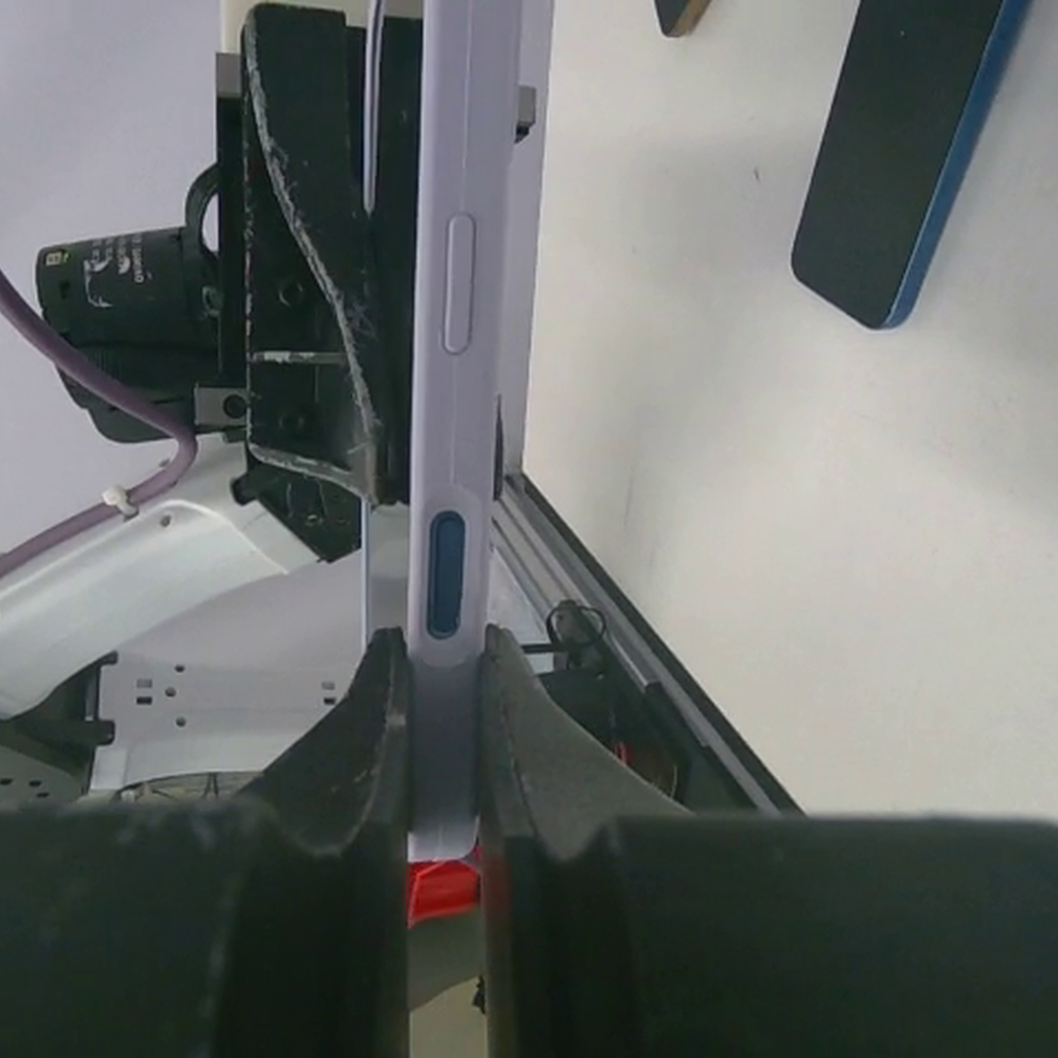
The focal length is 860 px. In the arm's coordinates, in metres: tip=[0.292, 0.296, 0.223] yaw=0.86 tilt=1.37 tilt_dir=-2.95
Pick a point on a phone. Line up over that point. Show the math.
Phone: pixel (926, 60)
Where the gripper would land: right of the picture
Offset right in the picture ~ -0.130 m
Offset up in the picture ~ 0.142 m
Picture right, in the arm's axes = (cos(yaw), sin(yaw)) = (cos(0.86), sin(0.86)) = (0.652, 0.758)
Picture up, in the arm's axes = (-sin(yaw), cos(yaw)) = (-0.758, 0.652)
Move = offset right * picture right + offset up * picture up = -0.130 * (0.652, 0.758) + 0.142 * (-0.758, 0.652) = (-0.192, -0.006) m
Target = tip + move = (0.292, 0.296) + (-0.192, -0.006) = (0.100, 0.290) m
Length of the move = sqrt((-0.192)**2 + (-0.006)**2) = 0.192 m
Already lined up (within 0.02 m)? 0.192 >= 0.02, so no
